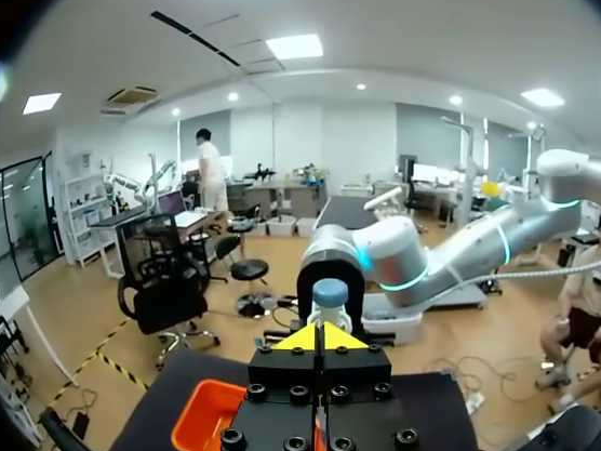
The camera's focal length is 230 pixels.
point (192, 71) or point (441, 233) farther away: point (441, 233)
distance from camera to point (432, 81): 2.53 m
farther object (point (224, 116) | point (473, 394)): point (224, 116)
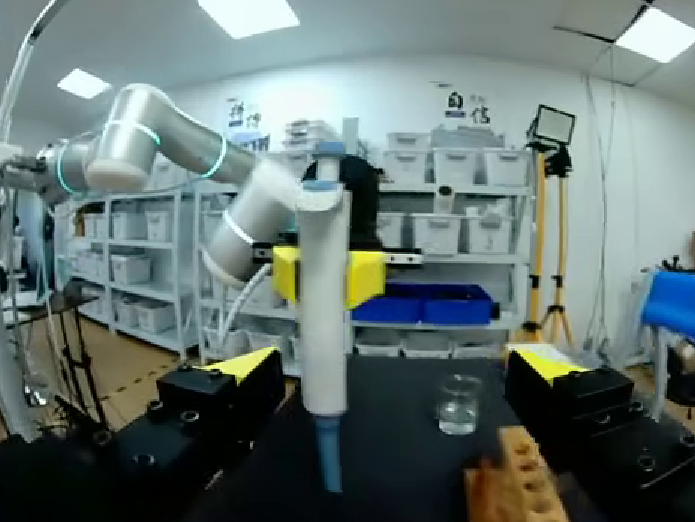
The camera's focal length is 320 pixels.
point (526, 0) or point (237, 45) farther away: point (237, 45)
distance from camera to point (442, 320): 1.78 m
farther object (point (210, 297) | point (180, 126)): point (210, 297)
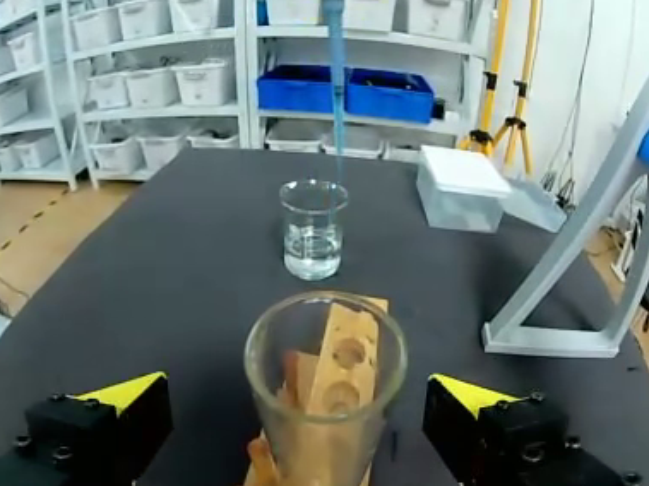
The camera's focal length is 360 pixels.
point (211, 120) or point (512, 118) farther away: point (211, 120)
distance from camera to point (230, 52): 1.99 m
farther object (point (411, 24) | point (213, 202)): point (411, 24)
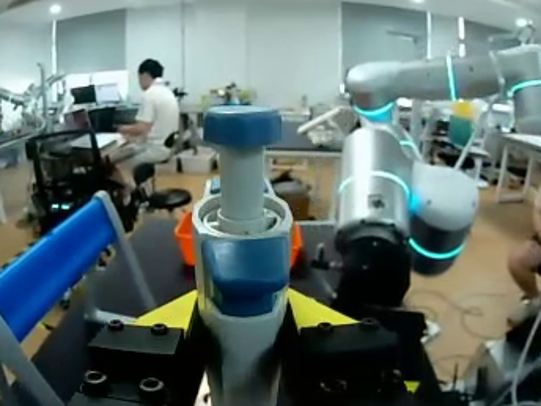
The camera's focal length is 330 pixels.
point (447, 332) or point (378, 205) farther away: point (447, 332)
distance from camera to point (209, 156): 3.96 m
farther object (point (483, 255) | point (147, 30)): point (147, 30)
